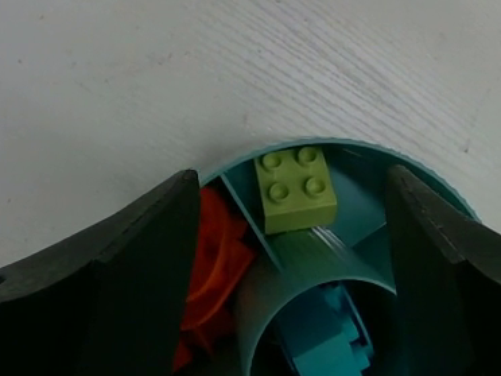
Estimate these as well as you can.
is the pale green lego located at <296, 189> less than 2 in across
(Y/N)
Y.
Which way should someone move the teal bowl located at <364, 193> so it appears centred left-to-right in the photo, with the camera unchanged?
Left.
